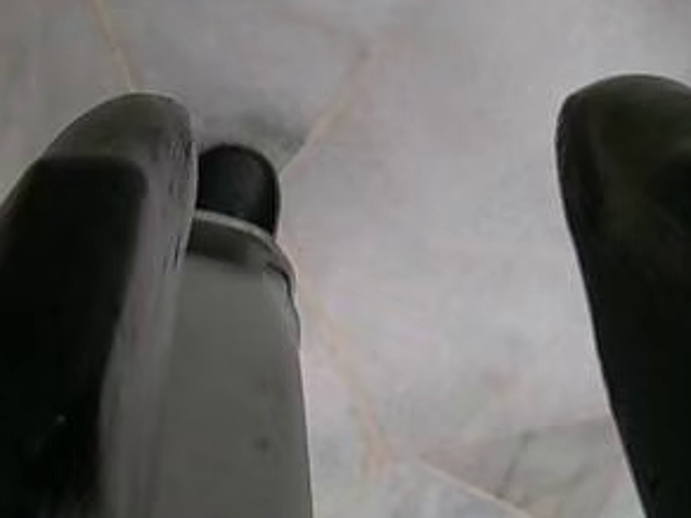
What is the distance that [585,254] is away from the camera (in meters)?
0.093

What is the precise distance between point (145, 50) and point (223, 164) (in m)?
0.092

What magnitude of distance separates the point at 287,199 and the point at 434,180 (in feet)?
0.321

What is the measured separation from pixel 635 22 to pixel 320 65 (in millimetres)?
208

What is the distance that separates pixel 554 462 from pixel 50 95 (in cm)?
42.1

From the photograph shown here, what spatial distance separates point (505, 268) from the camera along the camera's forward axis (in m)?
0.652

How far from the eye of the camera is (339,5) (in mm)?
607

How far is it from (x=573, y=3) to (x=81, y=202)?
1.959 feet

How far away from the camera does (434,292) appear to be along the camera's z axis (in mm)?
652

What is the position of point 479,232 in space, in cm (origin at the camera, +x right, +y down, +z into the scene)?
(8.7, -1.8, 64.6)

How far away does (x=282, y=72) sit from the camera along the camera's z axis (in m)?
0.613

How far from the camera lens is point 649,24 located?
0.628 metres

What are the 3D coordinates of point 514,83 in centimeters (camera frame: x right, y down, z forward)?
(11.0, -11.5, 62.7)

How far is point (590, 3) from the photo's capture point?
621 mm

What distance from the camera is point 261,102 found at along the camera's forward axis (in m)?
0.616

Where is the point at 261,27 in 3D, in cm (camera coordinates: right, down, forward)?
(-5.5, -15.1, 60.6)

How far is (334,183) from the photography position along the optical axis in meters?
0.631
